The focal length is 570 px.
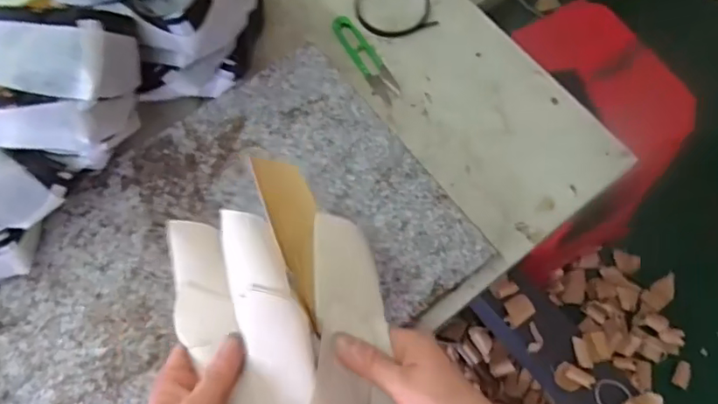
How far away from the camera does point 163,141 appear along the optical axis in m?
0.578

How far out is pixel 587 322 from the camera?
123.2cm

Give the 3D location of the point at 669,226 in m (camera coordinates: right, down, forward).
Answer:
(0.897, 0.070, 1.651)

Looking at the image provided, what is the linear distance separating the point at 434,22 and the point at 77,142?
0.409m

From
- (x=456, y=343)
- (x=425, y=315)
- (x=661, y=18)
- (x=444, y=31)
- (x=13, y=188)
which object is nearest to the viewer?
(x=13, y=188)

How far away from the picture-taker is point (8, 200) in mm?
458

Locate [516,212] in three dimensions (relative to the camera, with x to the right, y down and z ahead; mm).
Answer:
(160, 10, 581)

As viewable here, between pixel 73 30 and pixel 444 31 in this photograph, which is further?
pixel 444 31

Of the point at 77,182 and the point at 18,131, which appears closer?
the point at 18,131

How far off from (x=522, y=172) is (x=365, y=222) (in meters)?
0.178

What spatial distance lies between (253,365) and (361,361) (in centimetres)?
7.2

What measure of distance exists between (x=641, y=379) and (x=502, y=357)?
298 mm

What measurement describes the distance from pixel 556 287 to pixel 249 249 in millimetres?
983

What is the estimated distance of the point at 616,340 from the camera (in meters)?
1.192

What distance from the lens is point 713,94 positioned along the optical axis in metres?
1.571

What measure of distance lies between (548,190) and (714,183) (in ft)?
4.117

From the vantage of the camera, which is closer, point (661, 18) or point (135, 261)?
point (135, 261)

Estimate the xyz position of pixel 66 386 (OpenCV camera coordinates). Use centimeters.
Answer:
(-24.7, 15.5, 48.6)

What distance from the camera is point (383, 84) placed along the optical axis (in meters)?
0.625

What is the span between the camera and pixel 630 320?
1.220 m

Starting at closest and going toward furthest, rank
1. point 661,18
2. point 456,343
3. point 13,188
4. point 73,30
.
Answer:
1. point 73,30
2. point 13,188
3. point 456,343
4. point 661,18

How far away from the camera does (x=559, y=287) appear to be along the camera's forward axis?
122.6cm

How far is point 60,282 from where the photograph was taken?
520 millimetres
